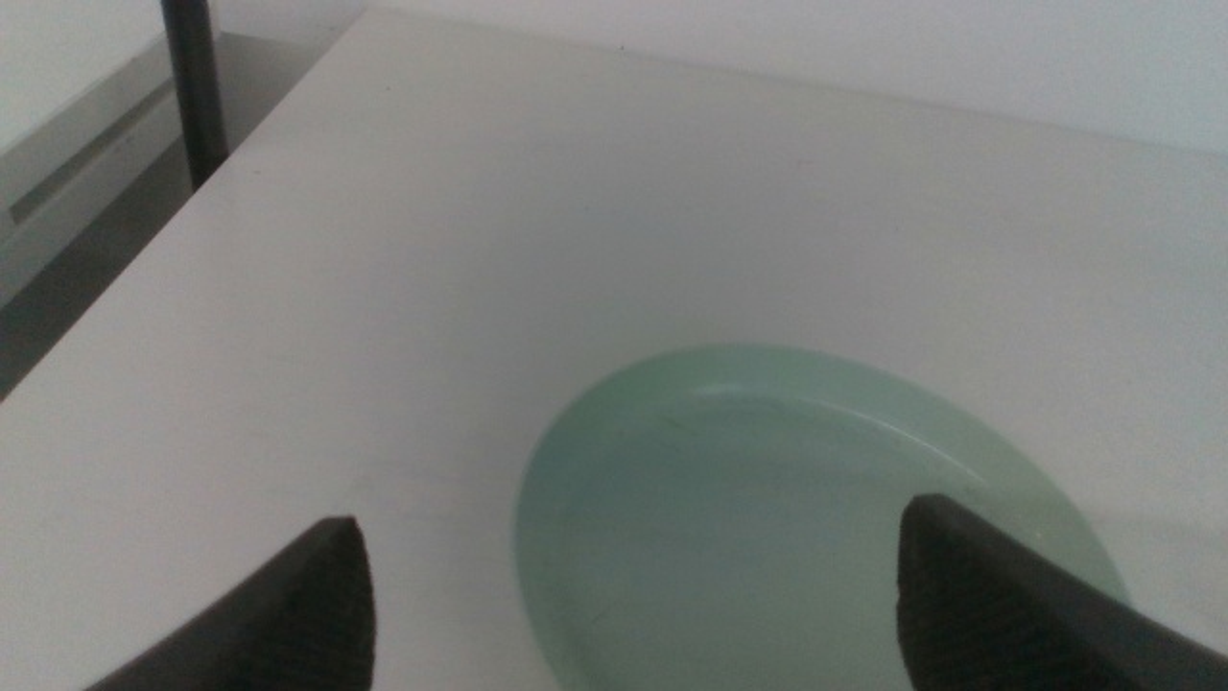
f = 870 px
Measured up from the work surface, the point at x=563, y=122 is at 0.0 cm.
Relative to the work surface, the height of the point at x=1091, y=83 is 3.4 cm.
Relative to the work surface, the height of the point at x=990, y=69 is 3.1 cm.
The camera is 21.5 cm above the work surface.
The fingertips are 11.9 cm off the work surface.
